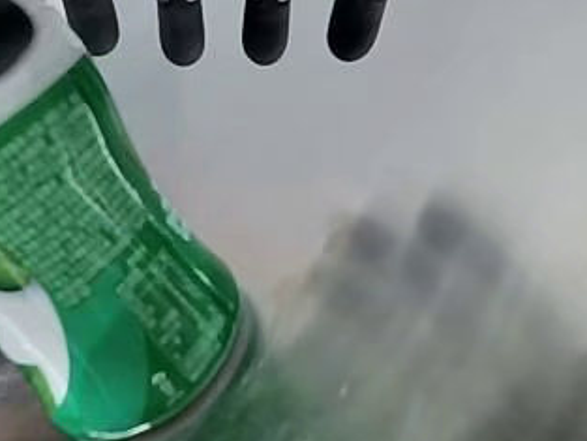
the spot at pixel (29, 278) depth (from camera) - 16.8 centimetres
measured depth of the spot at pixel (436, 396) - 22.0 centimetres
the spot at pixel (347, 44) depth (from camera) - 17.8 centimetres
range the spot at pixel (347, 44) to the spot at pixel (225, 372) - 11.8 centimetres
